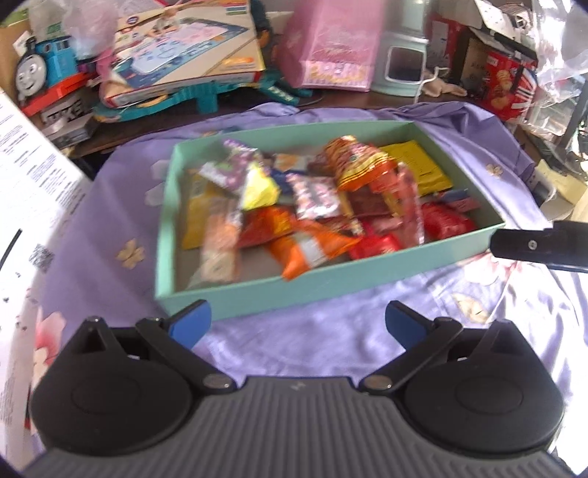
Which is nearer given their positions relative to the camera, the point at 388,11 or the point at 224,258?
the point at 224,258

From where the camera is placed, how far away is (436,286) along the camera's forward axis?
10.77 inches

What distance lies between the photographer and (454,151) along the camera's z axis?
0.456 meters

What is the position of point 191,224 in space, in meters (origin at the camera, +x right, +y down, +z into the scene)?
(-0.124, -0.014, 0.306)

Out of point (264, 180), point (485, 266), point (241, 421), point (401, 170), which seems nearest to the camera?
point (241, 421)

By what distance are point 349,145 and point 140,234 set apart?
11.43 inches

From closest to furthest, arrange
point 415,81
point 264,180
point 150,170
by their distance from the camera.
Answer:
point 264,180 → point 150,170 → point 415,81

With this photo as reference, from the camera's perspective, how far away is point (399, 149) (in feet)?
1.329

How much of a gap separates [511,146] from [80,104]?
3.580 ft

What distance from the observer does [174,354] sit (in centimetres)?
7.0

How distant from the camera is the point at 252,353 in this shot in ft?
0.746

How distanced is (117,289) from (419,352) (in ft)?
0.989

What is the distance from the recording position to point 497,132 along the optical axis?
0.483 m

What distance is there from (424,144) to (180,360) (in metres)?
0.447

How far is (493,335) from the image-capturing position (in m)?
0.072

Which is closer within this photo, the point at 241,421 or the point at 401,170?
the point at 241,421

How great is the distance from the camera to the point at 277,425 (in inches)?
1.83

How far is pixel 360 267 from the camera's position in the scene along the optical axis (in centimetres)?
23.2

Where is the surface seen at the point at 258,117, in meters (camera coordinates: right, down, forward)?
(-0.070, -0.222, 0.474)

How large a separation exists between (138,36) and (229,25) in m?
0.198

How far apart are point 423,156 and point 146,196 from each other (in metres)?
0.425

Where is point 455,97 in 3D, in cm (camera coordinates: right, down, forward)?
(50.2, -43.9, 67.5)

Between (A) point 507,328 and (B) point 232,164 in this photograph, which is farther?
(B) point 232,164
